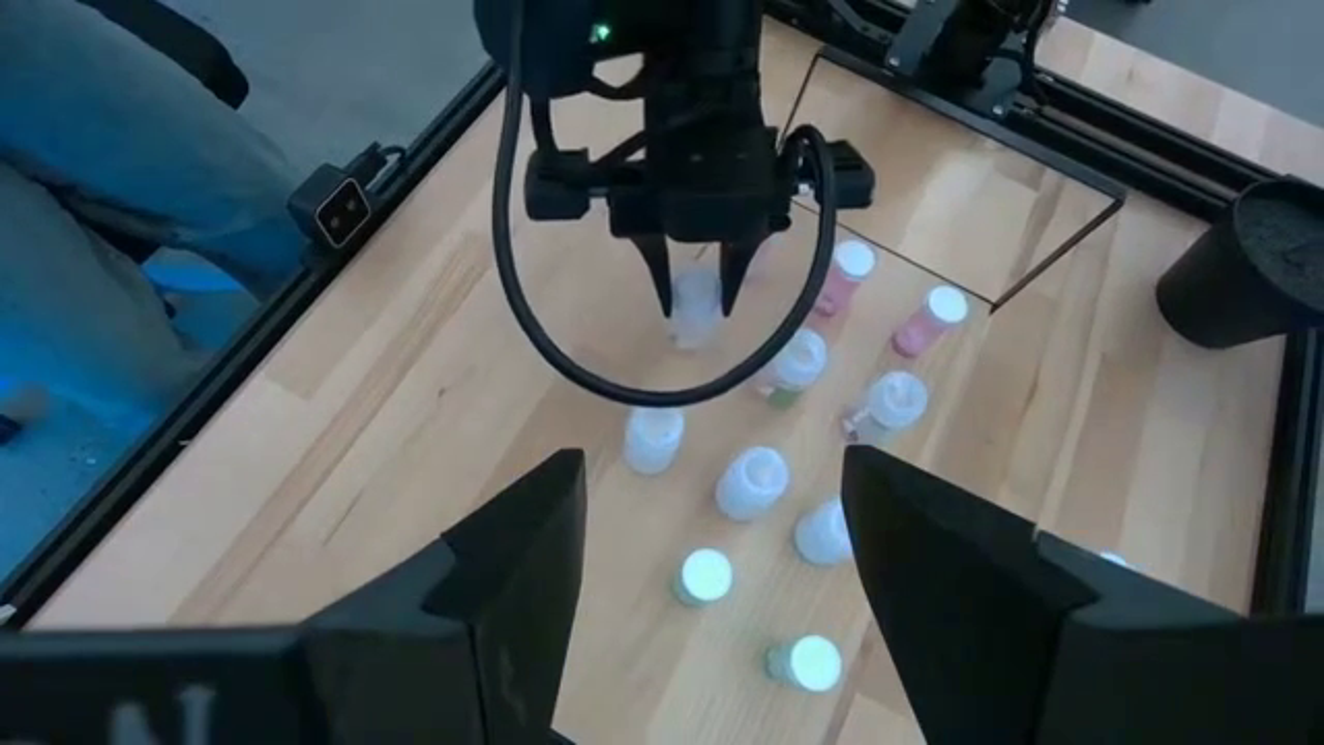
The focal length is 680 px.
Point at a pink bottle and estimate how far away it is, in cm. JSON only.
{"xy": [944, 309], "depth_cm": 43.7}
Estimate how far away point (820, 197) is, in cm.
34.0
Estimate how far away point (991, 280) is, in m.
0.58
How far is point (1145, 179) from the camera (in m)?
0.64
